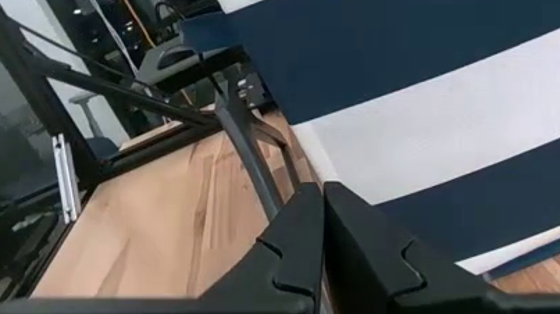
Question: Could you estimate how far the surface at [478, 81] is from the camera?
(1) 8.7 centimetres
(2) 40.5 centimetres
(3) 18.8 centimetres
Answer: 3

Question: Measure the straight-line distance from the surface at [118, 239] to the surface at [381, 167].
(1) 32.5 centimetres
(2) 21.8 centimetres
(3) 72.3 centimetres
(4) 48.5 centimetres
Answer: 4

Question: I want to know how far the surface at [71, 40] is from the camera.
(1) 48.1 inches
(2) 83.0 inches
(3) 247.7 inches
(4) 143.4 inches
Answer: 4

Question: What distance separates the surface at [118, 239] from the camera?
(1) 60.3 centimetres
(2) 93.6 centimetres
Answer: 1

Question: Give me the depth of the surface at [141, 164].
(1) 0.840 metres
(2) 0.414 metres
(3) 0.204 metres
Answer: 1

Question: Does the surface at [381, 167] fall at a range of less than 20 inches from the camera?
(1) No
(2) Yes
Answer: 2

